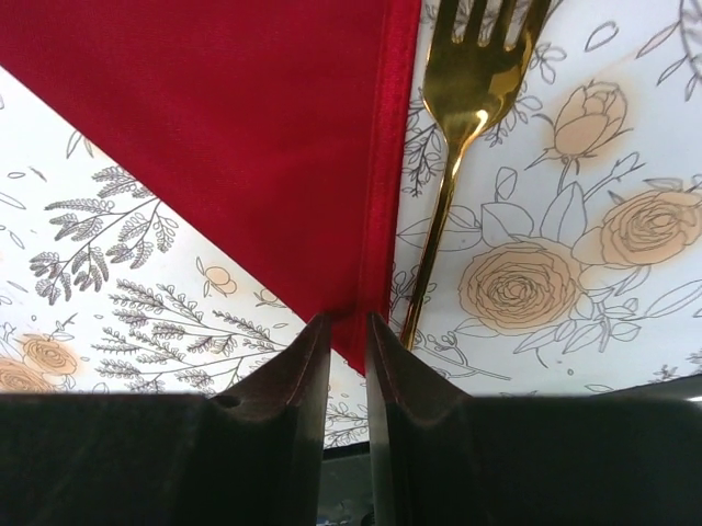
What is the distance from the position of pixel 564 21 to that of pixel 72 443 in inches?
4.64

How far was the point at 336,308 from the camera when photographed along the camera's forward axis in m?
0.158

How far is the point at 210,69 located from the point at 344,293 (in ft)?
0.267

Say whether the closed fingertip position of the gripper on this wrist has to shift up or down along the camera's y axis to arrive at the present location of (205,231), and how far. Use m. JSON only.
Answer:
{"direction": "up", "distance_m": 0.031}

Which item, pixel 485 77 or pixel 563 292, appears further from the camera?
pixel 563 292

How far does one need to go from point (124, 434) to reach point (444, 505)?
0.028 m

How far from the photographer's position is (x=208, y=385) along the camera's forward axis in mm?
206

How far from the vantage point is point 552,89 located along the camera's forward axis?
0.347ft

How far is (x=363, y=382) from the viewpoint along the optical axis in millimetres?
187

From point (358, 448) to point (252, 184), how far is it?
153 mm

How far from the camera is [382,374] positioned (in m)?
0.092

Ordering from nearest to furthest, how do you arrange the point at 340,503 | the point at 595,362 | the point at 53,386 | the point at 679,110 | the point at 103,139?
the point at 679,110 → the point at 103,139 → the point at 595,362 → the point at 53,386 → the point at 340,503

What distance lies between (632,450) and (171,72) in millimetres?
127

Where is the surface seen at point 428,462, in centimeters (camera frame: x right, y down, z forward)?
(0.8, 2.1, 4.6)

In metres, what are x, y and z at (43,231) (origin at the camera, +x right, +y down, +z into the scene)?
(-0.117, -0.014, 0.162)

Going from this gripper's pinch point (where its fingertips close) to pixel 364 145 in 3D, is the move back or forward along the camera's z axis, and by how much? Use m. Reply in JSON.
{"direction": "back", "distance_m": 0.030}

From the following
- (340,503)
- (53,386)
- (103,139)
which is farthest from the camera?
(340,503)

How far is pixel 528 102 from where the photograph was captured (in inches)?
4.28

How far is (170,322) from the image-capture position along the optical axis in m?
0.183

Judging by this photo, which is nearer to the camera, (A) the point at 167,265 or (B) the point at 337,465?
(A) the point at 167,265

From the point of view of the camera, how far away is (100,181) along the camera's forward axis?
144 millimetres

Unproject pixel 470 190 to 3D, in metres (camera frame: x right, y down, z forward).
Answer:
(0.035, -0.023, 0.126)

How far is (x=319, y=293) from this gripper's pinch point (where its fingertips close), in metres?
0.015

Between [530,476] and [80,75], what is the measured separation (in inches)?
5.63

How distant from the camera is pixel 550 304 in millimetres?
146

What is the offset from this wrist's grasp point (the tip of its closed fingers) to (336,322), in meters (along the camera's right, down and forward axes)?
(-0.004, 0.002, 0.013)

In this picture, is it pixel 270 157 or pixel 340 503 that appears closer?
pixel 270 157
